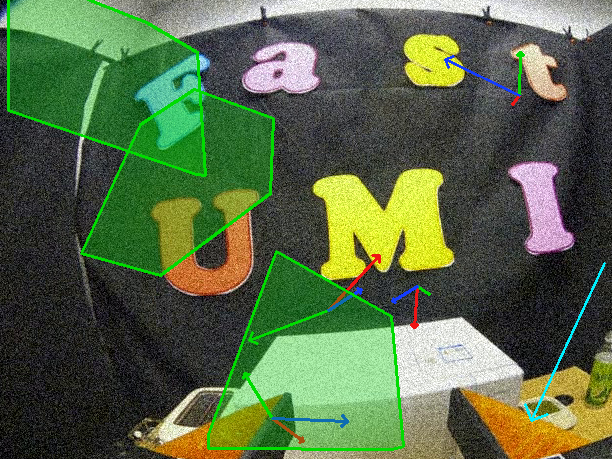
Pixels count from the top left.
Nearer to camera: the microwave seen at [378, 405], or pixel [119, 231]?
Between pixel [119, 231] and the microwave seen at [378, 405], the nearer to the camera turns out to be the microwave seen at [378, 405].
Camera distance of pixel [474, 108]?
From where the picture was taken, pixel [474, 108] is about 0.754 m away.
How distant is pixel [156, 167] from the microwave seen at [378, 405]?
A string stretched from the microwave seen at [378, 405] to pixel [156, 167] would measure 0.831 m.
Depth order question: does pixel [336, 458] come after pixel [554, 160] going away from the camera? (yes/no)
No.
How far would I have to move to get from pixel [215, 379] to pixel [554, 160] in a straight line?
Taking depth into account, pixel [215, 379] and pixel [554, 160] are 1.180 m apart.
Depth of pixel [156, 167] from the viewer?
In camera coordinates, pixel [156, 167] has a depth of 0.811 m.
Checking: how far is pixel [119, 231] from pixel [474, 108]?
The 3D distance between pixel [119, 231] and pixel [474, 108] comes to 1.070 m.
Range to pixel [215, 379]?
Pixel [215, 379] appears at a camera distance of 0.753 m.
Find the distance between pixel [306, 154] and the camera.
Pixel [306, 154] lies at roughly 0.802 m from the camera.
